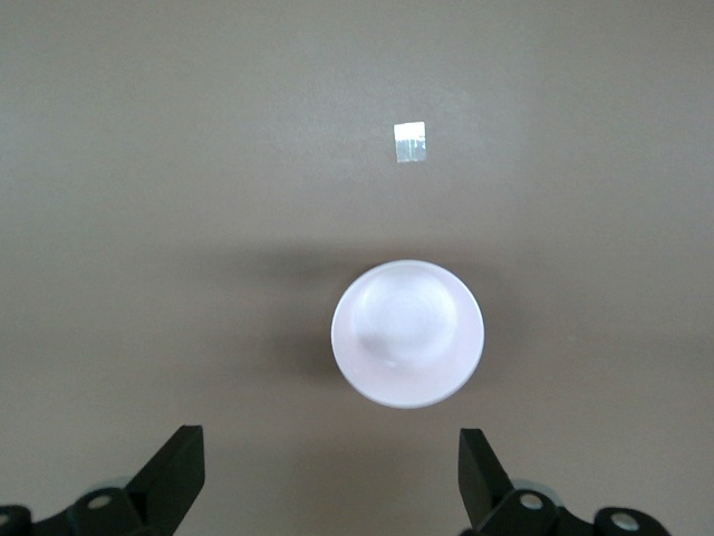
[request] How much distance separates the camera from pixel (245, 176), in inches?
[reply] ~14.0 in
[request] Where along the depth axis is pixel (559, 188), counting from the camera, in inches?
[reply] ~13.7 in
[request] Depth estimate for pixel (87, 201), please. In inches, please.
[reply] ~14.1 in
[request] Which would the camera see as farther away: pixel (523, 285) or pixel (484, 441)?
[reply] Pixel (523, 285)
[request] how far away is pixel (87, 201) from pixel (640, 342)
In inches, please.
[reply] ~19.1 in
